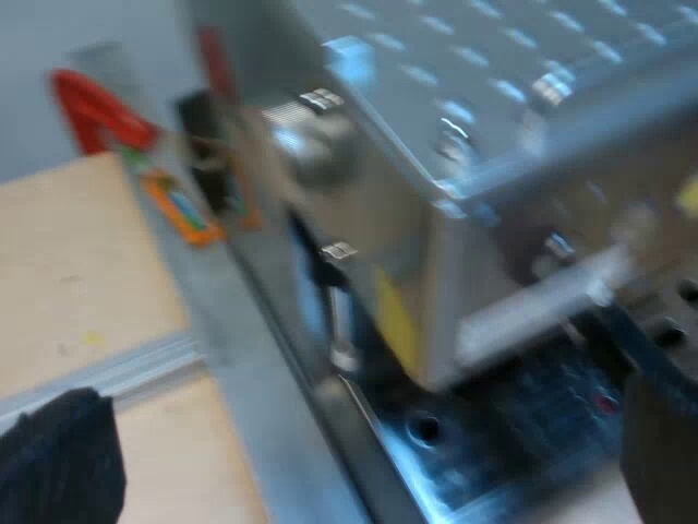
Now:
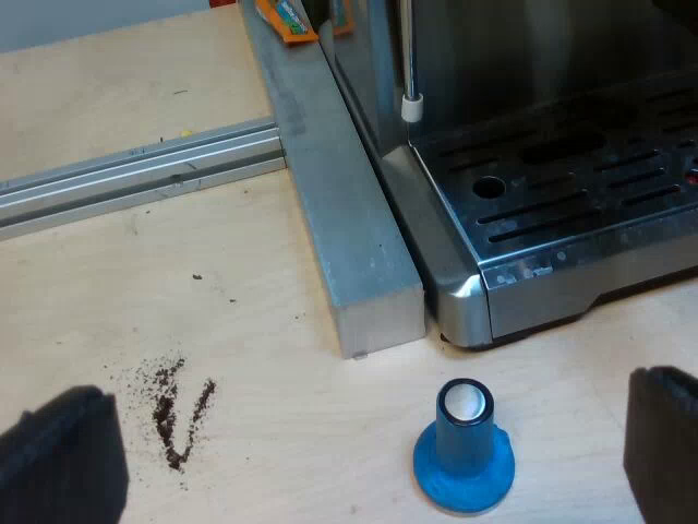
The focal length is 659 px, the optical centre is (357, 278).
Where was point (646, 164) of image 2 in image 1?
[564, 391]
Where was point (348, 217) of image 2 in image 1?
[294, 478]
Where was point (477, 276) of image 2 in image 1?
out of view
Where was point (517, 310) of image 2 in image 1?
out of view
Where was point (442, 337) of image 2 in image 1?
out of view
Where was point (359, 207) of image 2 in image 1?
[304, 464]
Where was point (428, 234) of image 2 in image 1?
[378, 495]
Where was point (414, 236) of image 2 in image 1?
[365, 498]
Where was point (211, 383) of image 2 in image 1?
out of view
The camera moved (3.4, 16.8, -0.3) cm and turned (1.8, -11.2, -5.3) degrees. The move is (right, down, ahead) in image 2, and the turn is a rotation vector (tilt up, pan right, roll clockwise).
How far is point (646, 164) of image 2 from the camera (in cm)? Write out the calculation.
In image 1: (564, 391)
Lens distortion: small
Without the rotation = (564, 391) rotated by (-1.8, 11.2, 5.3) degrees = (705, 450)
Disparity in y = 450 − 164 = 286 px
Pixels from centre = 450 − 278 = 172 px
Depth = (focal length × move down − pixels from centre × move ahead) / disparity = (659 × 16.8 − 172 × (-0.3)) / 286 = (11071.2 − (-51.6)) / 286 = 11122.8 / 286 = 38.9 cm
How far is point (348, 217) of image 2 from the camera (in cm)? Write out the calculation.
In image 1: (294, 478)
Lens distortion: small
Without the rotation = (294, 478) rotated by (-1.8, 11.2, 5.3) degrees = (404, 500)
Disparity in y = 500 − 217 = 283 px
Pixels from centre = 500 − 278 = 222 px
Depth = (focal length × move down − pixels from centre × move ahead) / disparity = (659 × 16.8 − 222 × (-0.3)) / 283 = (11071.2 − (-66.6)) / 283 = 11137.8 / 283 = 39.4 cm
